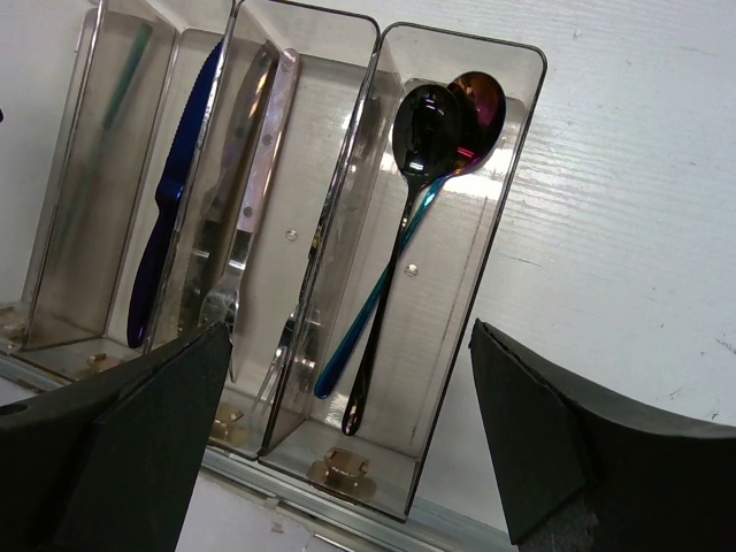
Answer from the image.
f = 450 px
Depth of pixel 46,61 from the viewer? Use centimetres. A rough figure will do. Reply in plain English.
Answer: Pixel 46,61 has a depth from the camera of 32 cm.
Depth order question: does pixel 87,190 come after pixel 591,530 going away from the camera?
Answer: yes
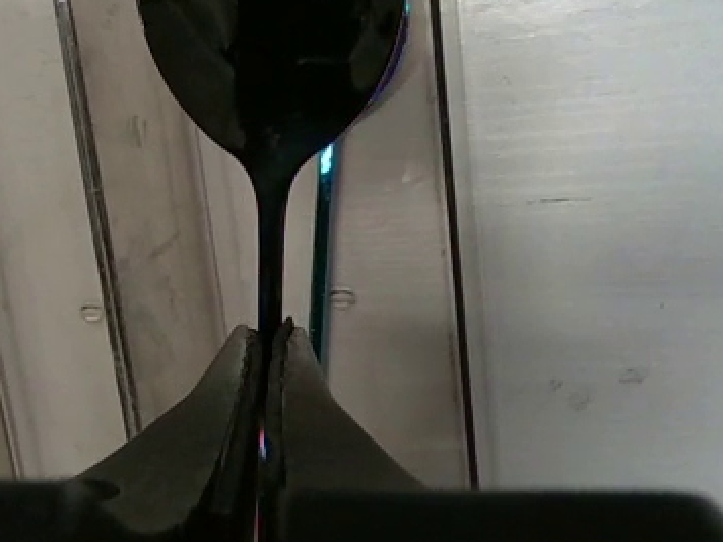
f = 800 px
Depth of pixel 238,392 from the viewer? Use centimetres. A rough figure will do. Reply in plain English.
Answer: Pixel 238,392 has a depth from the camera of 11 cm.
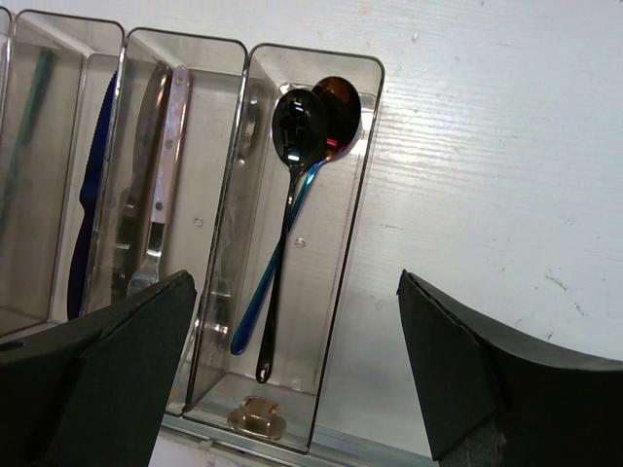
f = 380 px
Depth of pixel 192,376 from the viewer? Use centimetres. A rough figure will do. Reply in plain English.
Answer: Pixel 192,376 has a depth from the camera of 23 cm.
